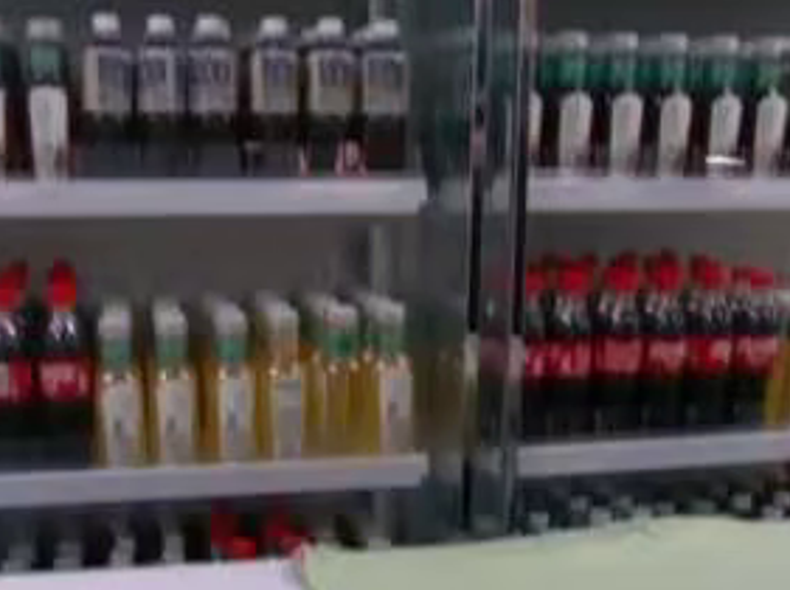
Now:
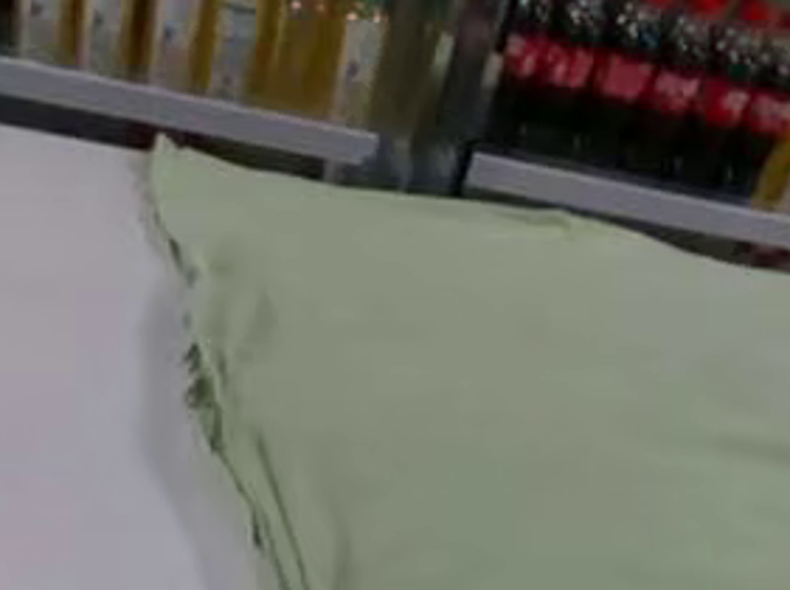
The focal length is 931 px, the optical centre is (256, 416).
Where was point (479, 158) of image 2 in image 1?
[523, 452]
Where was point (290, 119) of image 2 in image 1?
[349, 461]
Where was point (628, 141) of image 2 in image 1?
[641, 404]
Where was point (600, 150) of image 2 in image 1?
[619, 417]
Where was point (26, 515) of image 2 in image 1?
out of view
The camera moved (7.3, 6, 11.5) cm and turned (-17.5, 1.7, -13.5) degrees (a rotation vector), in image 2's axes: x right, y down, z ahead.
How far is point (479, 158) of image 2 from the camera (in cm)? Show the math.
Match in image 1: (523, 452)
Lens distortion: small
Corrected for the turn = (523, 452) rotated by (17.5, -1.7, 13.5) degrees = (518, 226)
Parallax in y = 226 - 158 = 68 px
Pixels from centre = 226 - 416 = -190 px
Depth = (focal length * move down - pixels from centre * move ahead) / parallax = (931 * 6 - (-190) * 11.5) / 68 = (5586 - (-2185)) / 68 = 7771 / 68 = 114.3 cm
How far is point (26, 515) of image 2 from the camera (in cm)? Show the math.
Match in image 1: out of view, so can't triangulate
Estimated depth ≈ 26.2 cm
